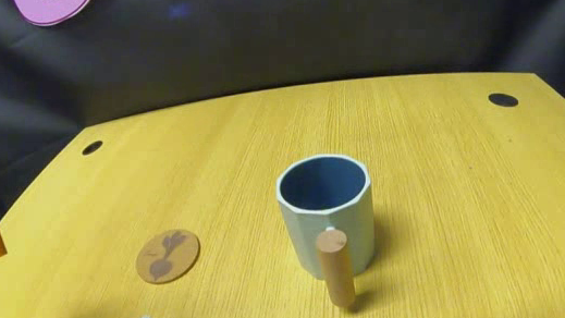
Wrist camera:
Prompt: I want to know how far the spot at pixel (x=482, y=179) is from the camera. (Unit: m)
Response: It's about 0.359 m away.

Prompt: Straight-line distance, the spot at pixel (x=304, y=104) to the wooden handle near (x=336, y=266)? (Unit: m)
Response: Approximately 0.464 m.

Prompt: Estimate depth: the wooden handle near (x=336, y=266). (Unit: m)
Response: The wooden handle near (x=336, y=266) sits about 0.217 m away.

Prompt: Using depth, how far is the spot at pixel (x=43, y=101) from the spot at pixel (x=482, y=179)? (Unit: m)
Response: It's about 0.912 m.

